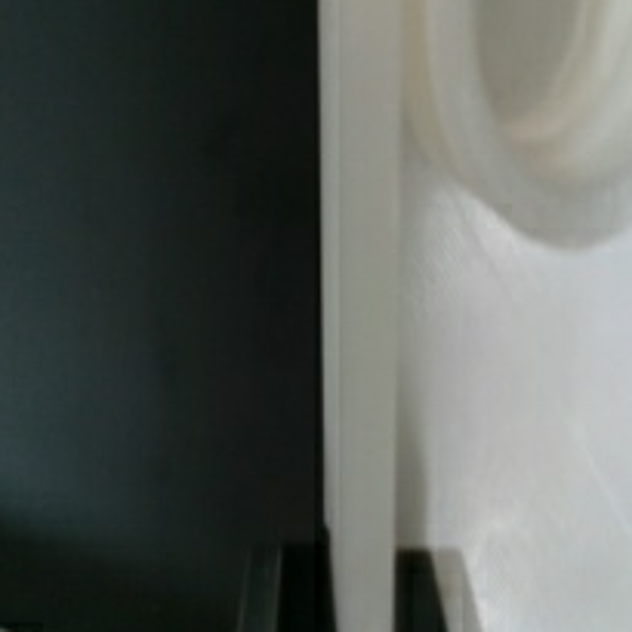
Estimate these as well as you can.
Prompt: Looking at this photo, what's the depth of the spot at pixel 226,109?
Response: ~12.8cm

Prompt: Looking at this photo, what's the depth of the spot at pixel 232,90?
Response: ~12.7cm

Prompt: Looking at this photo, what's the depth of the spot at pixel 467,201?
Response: ~12.0cm

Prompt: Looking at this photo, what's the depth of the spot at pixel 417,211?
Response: ~12.1cm

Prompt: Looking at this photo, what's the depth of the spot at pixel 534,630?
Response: ~14.0cm

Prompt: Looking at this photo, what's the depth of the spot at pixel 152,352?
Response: ~14.2cm

